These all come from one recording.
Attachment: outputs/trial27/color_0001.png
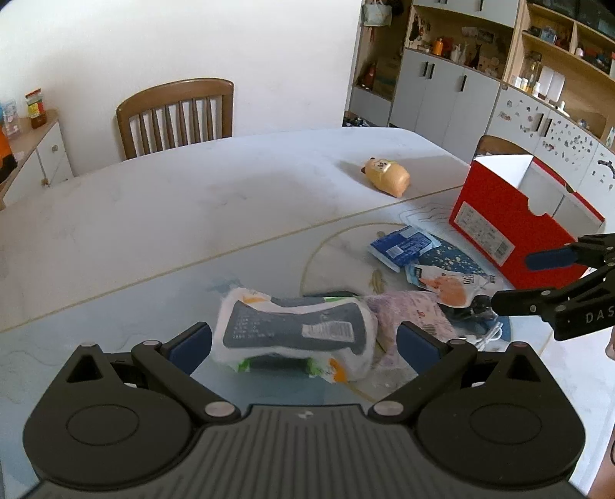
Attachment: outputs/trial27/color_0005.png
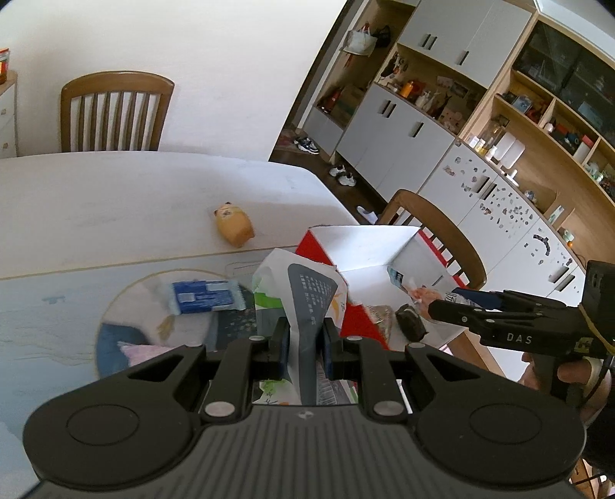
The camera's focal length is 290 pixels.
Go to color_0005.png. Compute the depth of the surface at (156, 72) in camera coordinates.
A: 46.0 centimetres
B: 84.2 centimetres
B: 84.2 centimetres

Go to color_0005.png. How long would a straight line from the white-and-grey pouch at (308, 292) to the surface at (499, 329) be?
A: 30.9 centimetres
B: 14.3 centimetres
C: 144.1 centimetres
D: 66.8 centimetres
B: 14.3 centimetres

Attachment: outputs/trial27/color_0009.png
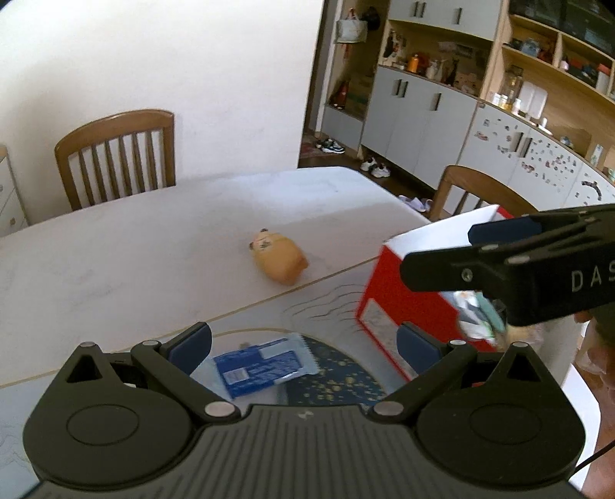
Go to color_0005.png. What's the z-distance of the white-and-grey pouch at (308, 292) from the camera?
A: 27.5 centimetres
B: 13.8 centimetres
B: 13.8 centimetres

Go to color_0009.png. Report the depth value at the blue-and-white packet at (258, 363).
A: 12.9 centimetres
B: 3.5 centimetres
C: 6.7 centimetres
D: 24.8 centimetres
D: 24.8 centimetres

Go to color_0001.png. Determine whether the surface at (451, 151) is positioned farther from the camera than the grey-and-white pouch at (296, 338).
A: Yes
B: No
A: Yes

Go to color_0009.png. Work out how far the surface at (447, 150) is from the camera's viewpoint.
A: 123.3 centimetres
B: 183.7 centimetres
B: 183.7 centimetres

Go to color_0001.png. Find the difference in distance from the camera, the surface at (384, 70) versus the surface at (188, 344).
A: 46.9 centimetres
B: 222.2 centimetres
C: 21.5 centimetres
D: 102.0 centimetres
B: 222.2 centimetres

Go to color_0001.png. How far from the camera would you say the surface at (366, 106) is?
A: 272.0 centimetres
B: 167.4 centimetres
A: 272.0 centimetres

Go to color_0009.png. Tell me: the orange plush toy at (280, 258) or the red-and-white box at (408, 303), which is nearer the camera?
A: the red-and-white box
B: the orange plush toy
A: the red-and-white box

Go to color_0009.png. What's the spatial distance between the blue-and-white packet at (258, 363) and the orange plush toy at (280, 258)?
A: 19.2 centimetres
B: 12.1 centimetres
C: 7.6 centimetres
B: 12.1 centimetres

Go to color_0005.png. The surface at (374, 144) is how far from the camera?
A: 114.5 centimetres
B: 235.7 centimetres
B: 235.7 centimetres

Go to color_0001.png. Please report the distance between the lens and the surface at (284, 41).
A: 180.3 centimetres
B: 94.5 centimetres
B: 94.5 centimetres

